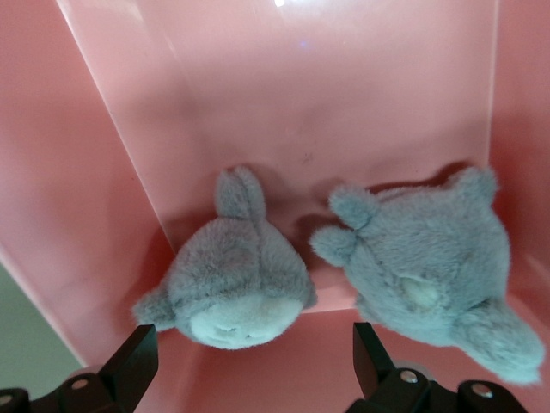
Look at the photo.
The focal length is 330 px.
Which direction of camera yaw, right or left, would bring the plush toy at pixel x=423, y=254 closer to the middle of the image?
Right
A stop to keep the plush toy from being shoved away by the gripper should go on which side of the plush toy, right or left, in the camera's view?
Right
